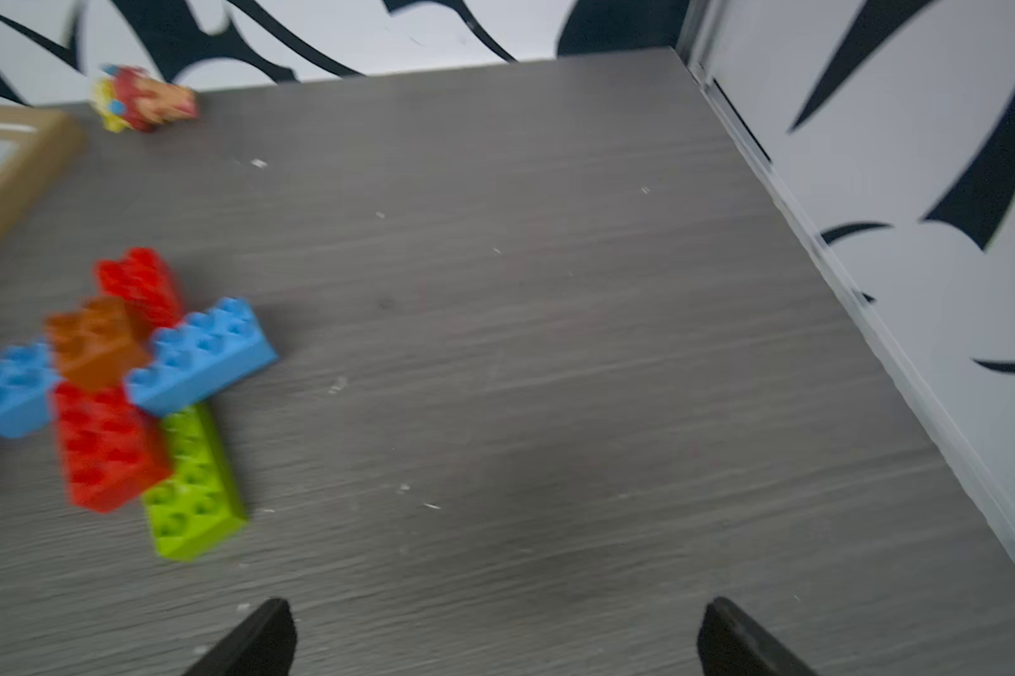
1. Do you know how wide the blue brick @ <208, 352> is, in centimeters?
I'd say 4.0 cm.
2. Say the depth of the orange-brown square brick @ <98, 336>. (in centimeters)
That's 21.0 cm.
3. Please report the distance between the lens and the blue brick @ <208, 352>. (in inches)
Somewhere near 8.6 in.
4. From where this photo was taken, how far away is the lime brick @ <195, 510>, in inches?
Somewhere near 8.1 in.
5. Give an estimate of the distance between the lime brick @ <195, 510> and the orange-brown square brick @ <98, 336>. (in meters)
Around 0.095 m.
